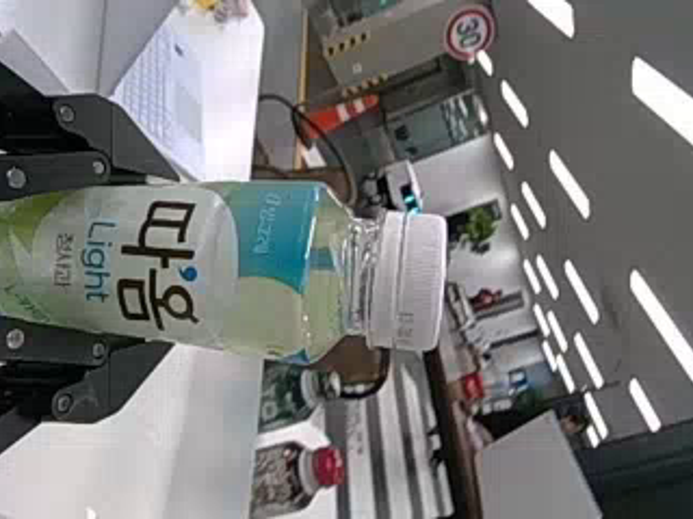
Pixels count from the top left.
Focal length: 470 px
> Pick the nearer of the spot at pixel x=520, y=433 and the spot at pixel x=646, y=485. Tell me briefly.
The closer one is the spot at pixel x=520, y=433.
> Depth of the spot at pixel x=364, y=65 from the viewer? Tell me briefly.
About 781 cm.
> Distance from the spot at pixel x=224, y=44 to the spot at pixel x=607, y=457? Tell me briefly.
Looks like 172 cm.
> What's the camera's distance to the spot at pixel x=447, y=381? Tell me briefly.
Somewhere near 129 cm.
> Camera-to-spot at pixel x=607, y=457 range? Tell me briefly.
Roughly 148 cm from the viewpoint.
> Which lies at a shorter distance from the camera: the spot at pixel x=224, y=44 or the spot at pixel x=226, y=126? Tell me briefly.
Pretty sure it's the spot at pixel x=226, y=126.
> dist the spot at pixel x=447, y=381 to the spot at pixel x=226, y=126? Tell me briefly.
88 cm or so.
